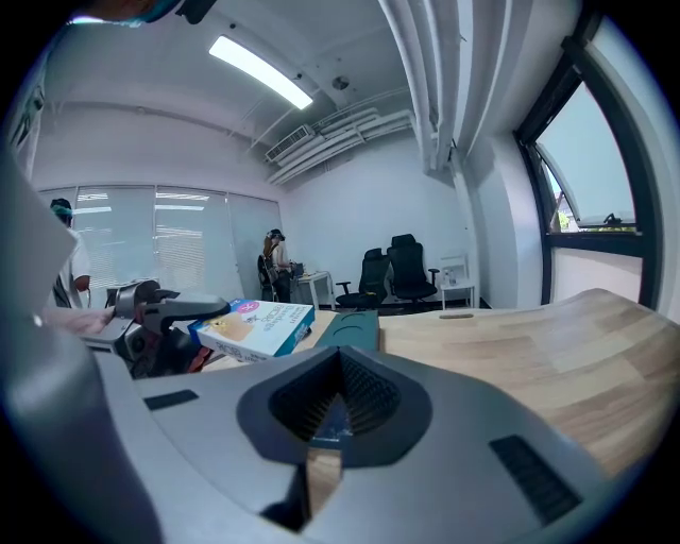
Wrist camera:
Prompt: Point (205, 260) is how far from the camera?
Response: Point (205, 260) sits about 1948 mm away.

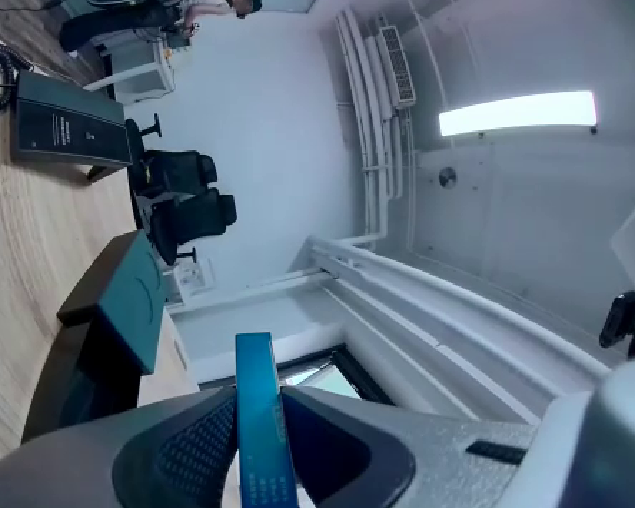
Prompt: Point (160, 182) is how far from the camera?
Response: Point (160, 182) sits about 1358 mm away.

